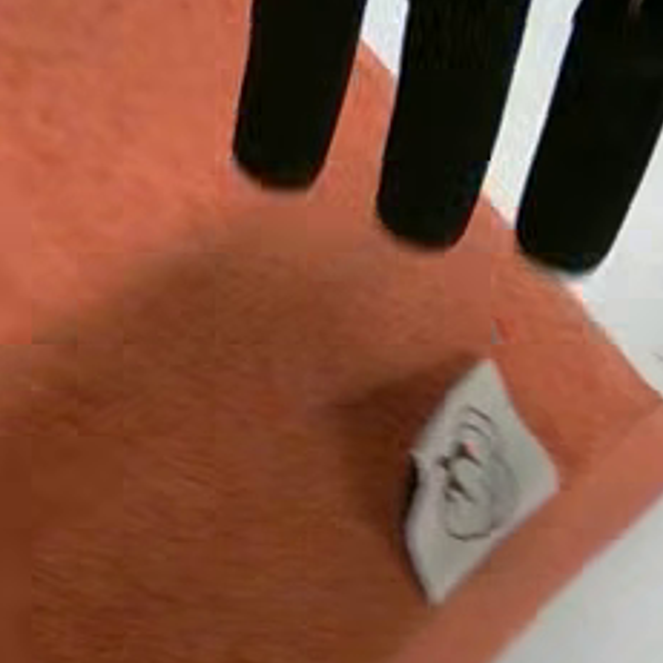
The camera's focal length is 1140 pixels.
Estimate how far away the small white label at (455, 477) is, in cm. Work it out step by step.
Real size ≈ 2.8 cm
Opposite edges: (420, 440), (509, 533)
Apparent size = √((509 − 420)² + (533 − 440)²) = 129 px
Depth = focal length × real size ÷ apparent size = 1140 × 2.8 ÷ 129 = 24.7 cm
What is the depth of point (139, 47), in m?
0.248
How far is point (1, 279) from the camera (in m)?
0.209
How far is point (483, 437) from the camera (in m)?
0.248
